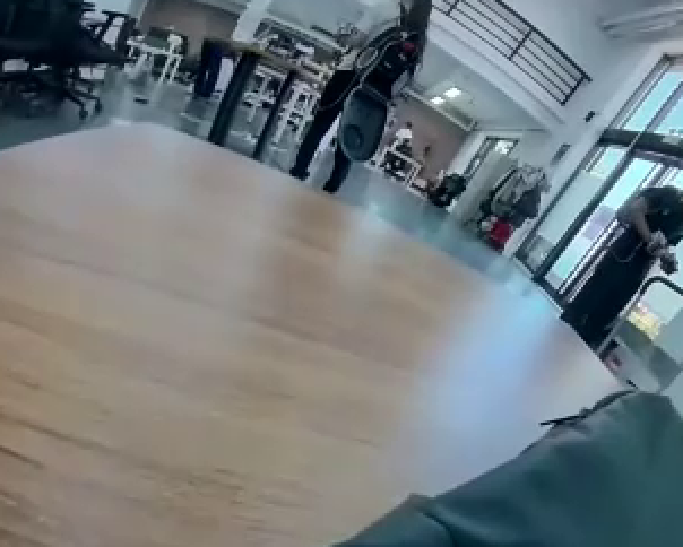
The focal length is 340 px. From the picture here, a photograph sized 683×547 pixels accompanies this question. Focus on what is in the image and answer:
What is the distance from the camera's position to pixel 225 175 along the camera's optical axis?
0.522 m

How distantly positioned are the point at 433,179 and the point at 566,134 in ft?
8.834

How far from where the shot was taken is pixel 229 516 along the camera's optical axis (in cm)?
11.6

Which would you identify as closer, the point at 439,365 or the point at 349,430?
the point at 349,430

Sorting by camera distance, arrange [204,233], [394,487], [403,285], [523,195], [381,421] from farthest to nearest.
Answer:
1. [523,195]
2. [403,285]
3. [204,233]
4. [381,421]
5. [394,487]

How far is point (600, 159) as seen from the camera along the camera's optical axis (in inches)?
174.70

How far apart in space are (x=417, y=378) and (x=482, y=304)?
29.9cm

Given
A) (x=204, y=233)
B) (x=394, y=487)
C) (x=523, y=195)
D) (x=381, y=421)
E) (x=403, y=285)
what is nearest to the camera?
(x=394, y=487)

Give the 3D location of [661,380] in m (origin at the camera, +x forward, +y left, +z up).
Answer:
(1.129, -1.550, -0.435)

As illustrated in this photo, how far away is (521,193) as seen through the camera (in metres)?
5.157

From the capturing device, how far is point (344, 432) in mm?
176

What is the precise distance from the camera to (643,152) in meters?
3.609

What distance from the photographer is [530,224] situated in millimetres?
5279

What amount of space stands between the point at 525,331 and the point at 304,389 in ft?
1.384

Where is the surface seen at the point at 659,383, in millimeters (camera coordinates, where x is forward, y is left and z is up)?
(1139, -1548, -450)

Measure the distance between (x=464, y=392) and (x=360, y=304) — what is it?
128 millimetres

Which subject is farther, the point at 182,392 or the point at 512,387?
the point at 512,387

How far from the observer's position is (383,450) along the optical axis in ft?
0.557

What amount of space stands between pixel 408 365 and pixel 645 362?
1.838 meters

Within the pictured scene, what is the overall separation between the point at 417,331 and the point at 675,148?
5.047 meters

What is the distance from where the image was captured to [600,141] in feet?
14.948

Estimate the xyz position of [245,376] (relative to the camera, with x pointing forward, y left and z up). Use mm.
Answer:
(195, 56, -55)

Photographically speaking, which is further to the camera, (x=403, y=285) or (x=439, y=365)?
(x=403, y=285)
